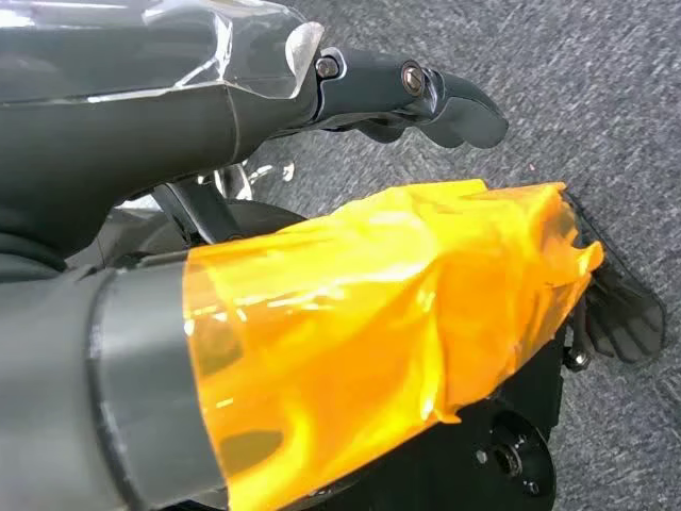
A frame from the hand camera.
line length the spot at pixel (674, 179) to the spot at pixel (525, 48) (inches): 8.9
the spot at pixel (600, 394) z distance from camera (inches): 19.8
the spot at pixel (392, 165) camera range (inches): 27.6
the spot at pixel (670, 395) z distance from camera (inches): 17.7
closer to viewer the spot at pixel (540, 60) vs the spot at pixel (650, 303): spot at pixel (650, 303)
distance camera to the spot at pixel (525, 48) (inches): 20.9
